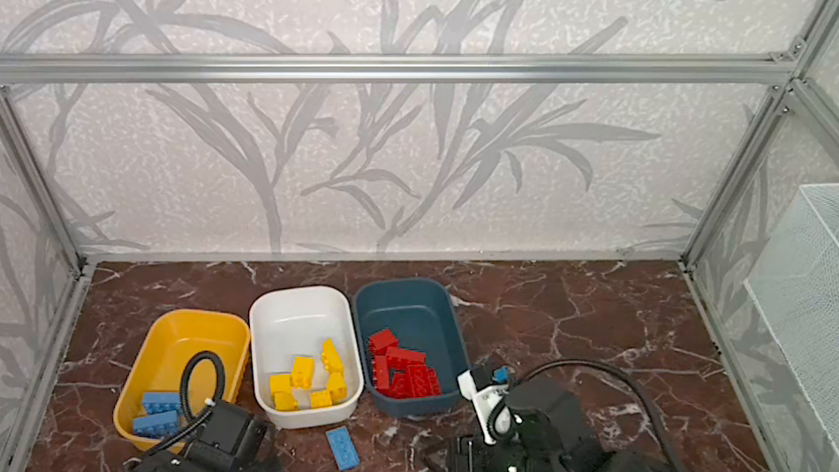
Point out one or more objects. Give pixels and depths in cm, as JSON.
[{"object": "blue lego near bins", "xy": [344, 453], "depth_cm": 97.0}, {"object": "red lego cluster", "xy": [399, 373], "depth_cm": 103.8}, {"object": "dark teal plastic bin", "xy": [425, 314], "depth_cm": 113.6}, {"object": "white plastic bin", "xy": [287, 323], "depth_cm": 111.5}]
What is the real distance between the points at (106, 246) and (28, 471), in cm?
46.7
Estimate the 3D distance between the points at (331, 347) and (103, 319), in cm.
41.0
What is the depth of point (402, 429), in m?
1.006
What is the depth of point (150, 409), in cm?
100.5
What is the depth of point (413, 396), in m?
0.992
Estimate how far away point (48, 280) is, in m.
1.198
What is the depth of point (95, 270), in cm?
122.3
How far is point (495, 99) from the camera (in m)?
1.027
